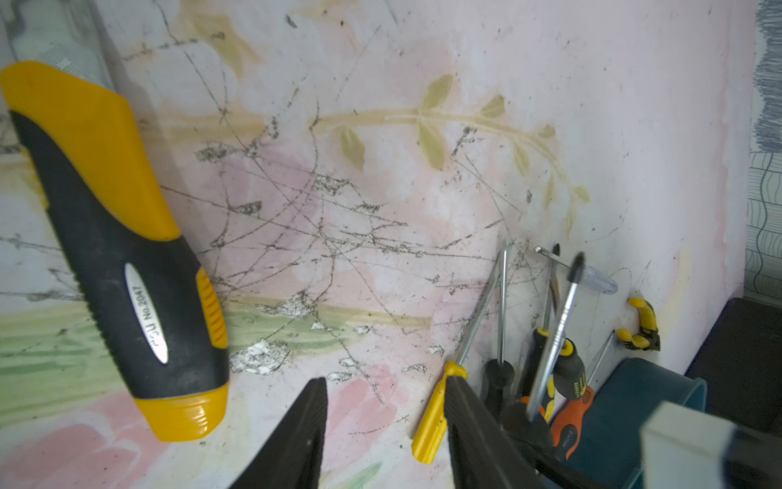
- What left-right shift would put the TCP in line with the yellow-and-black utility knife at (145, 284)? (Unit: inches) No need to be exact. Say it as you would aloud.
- left: three inches
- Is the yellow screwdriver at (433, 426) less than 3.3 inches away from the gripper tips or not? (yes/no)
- no
